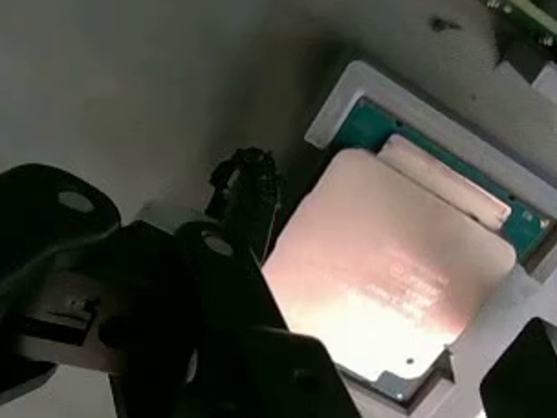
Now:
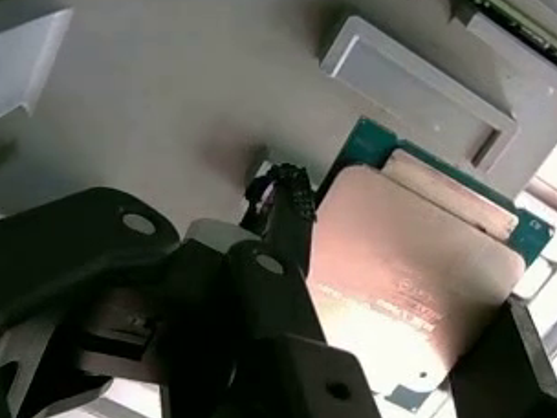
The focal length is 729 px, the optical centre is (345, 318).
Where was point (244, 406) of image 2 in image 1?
on the gripper
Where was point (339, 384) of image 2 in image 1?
on the gripper
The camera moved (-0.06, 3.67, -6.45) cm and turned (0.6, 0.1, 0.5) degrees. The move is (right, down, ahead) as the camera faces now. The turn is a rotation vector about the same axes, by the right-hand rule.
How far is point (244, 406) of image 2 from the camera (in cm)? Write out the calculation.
Same point in image 1: it moves with the camera, so can't triangulate
Depth ≈ 9.1 cm
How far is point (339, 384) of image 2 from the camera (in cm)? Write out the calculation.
Same point in image 1: it moves with the camera, so can't triangulate
Depth ≈ 9.1 cm
